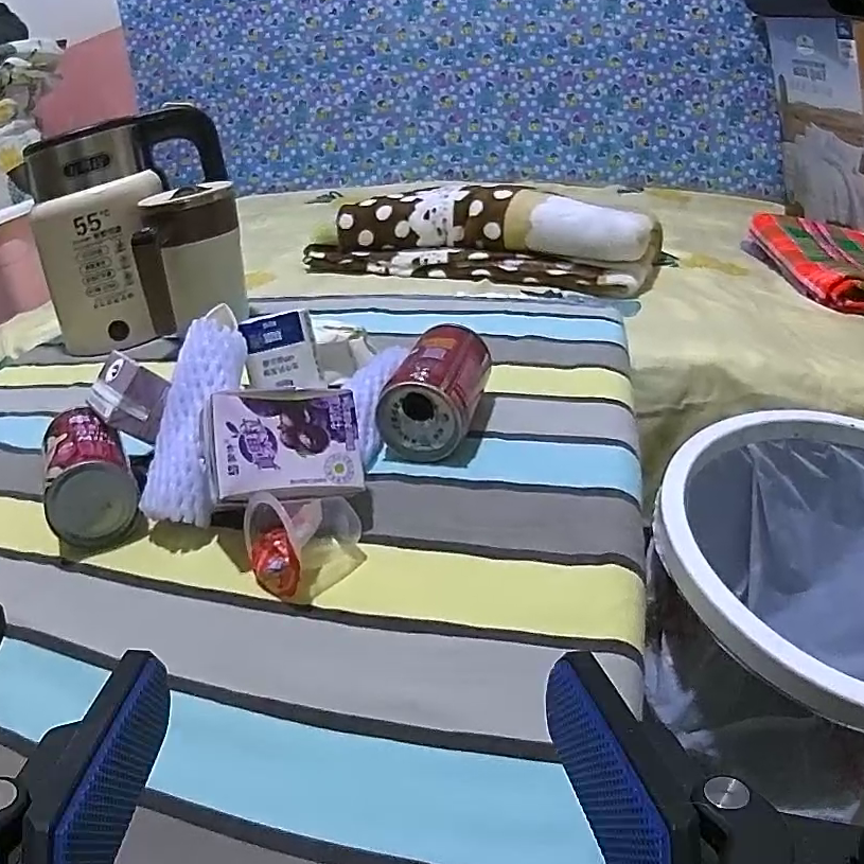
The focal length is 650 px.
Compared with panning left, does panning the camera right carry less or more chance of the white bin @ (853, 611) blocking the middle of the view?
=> more
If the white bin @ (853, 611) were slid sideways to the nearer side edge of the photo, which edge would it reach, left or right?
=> right
